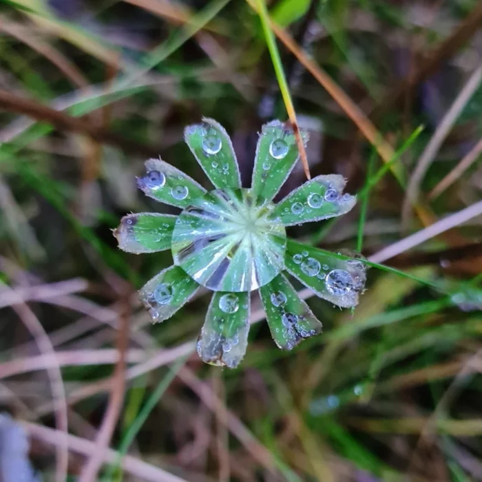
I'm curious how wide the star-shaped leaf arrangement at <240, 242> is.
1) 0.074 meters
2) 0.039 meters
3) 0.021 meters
3
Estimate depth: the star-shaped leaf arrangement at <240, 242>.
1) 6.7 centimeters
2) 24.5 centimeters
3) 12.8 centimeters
1
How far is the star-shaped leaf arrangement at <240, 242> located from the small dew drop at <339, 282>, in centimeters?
0.9 centimeters.
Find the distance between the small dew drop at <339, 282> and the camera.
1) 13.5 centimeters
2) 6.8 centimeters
2
